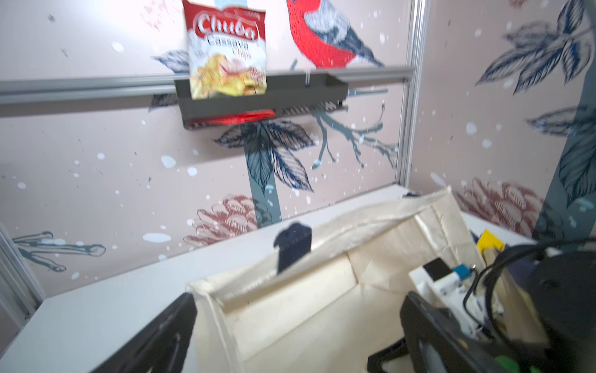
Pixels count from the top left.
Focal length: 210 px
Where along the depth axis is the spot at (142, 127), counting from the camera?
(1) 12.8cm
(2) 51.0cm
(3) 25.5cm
(2) 51.0cm
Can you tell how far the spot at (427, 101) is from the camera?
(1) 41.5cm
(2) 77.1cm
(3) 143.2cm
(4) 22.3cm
(2) 77.1cm
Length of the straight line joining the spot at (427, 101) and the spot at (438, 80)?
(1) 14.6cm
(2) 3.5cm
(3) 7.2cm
(3) 7.2cm
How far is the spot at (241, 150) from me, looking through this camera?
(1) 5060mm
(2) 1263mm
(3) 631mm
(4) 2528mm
(3) 631mm
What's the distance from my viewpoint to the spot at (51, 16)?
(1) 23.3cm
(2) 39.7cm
(2) 39.7cm
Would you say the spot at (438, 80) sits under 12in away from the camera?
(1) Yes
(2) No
(2) No
